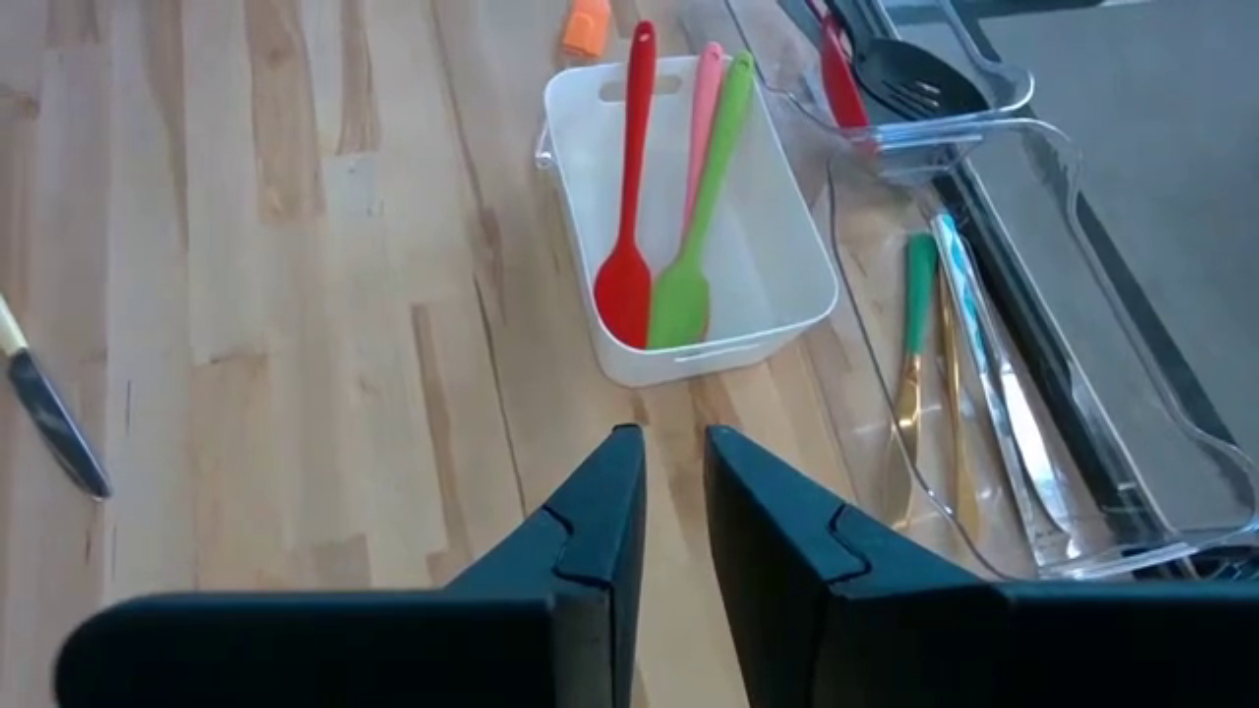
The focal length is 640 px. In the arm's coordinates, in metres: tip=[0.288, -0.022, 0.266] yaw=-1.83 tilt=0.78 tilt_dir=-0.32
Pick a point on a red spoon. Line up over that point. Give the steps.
Red spoon: pixel (622, 282)
Where the gripper would land: (618, 578)
Gap right in the picture ≈ -0.001 m
Gap up in the picture ≈ 0.174 m
Picture right, in the arm's axes = (cos(yaw), sin(yaw)) = (cos(-1.83), sin(-1.83)) = (-0.256, -0.967)
Picture up, in the arm's axes = (-sin(yaw), cos(yaw)) = (0.967, -0.256)
Move = gap right × picture right + gap up × picture up = -0.001 × (-0.256, -0.967) + 0.174 × (0.967, -0.256) = (0.169, -0.044) m
Target = tip + move = (0.288, -0.022) + (0.169, -0.044) = (0.457, -0.066) m
Length of the move = √(0.169² + (-0.044)²) = 0.175 m
Lined up before moving (within 0.02 m)? 0.175 ≥ 0.02, so no
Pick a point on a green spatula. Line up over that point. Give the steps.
Green spatula: pixel (679, 292)
Where the gripper would land: (618, 578)
Gap right in the picture ≈ 0.035 m
Gap up in the picture ≈ 0.169 m
Picture right, in the arm's axes = (cos(yaw), sin(yaw)) = (cos(-1.83), sin(-1.83)) = (-0.256, -0.967)
Picture up, in the arm's axes = (-sin(yaw), cos(yaw)) = (0.967, -0.256)
Move = gap right × picture right + gap up × picture up = 0.035 × (-0.256, -0.967) + 0.169 × (0.967, -0.256) = (0.154, -0.077) m
Target = tip + move = (0.288, -0.022) + (0.154, -0.077) = (0.442, -0.099) m
Length of the move = √(0.154² + (-0.077)²) = 0.172 m
Lined up before moving (within 0.02 m)? 0.172 ≥ 0.02, so no
